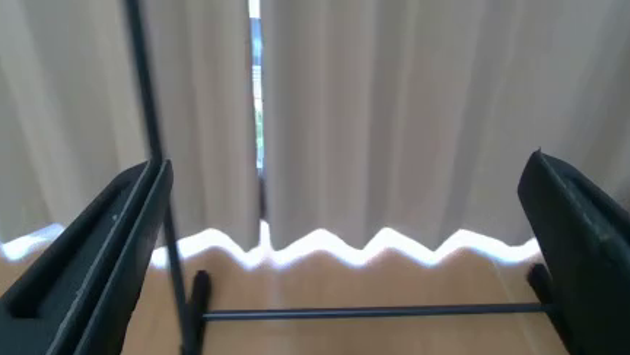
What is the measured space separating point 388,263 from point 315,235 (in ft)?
0.589

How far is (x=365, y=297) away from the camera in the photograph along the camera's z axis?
1012 mm

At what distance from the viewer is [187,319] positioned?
80.6cm

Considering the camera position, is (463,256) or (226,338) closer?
(226,338)

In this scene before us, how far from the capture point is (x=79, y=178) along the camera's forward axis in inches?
39.66

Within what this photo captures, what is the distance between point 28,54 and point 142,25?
445 mm

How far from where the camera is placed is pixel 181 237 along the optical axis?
108.5 cm

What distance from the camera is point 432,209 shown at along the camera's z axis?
1034 millimetres

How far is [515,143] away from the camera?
0.968 metres

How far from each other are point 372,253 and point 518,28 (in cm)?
55.8

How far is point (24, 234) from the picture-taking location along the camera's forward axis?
110.8 cm

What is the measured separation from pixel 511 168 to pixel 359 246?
14.40 inches

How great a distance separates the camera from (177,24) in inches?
33.26

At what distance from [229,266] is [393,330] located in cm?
38.5

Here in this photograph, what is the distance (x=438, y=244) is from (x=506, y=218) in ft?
0.530

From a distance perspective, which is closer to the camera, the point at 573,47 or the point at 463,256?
the point at 573,47

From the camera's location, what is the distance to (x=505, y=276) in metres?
1.065

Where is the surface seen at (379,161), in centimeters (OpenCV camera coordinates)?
(13.0, -3.3, 97.9)

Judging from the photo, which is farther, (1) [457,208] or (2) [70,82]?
(1) [457,208]

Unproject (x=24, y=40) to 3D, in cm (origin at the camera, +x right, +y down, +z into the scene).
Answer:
(-51.5, -24.2, 83.6)

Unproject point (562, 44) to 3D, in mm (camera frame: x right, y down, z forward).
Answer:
(431, -233, 845)
